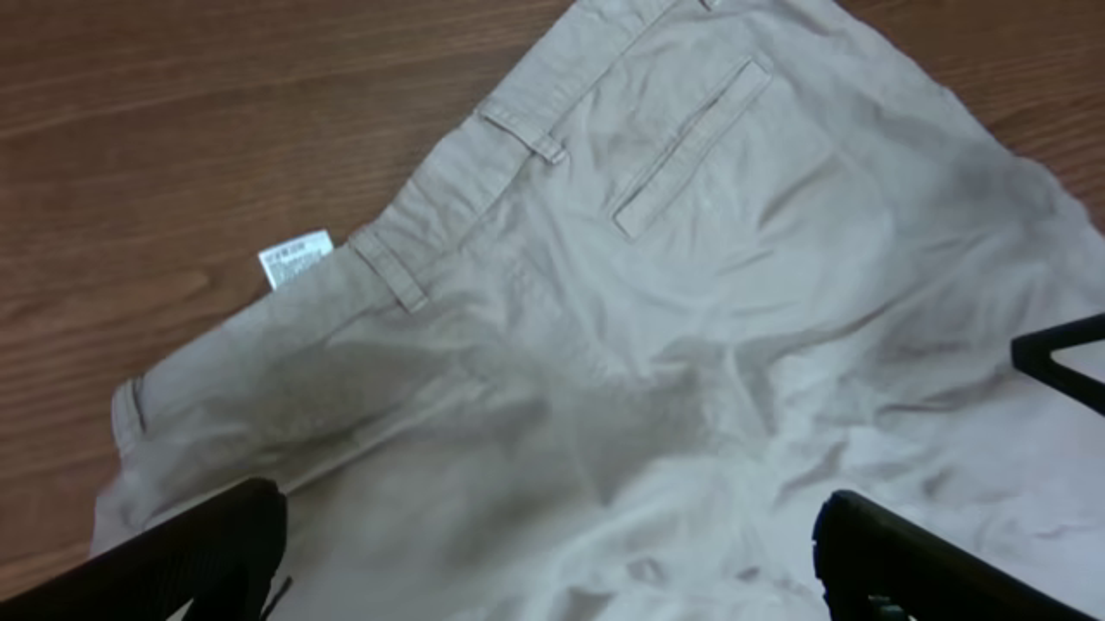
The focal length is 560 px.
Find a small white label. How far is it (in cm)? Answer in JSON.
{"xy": [289, 257], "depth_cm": 29.8}
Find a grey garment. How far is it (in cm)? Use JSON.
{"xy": [677, 302], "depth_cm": 33.4}
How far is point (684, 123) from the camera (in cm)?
33.8
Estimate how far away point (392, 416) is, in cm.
30.4
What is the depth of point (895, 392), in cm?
35.5
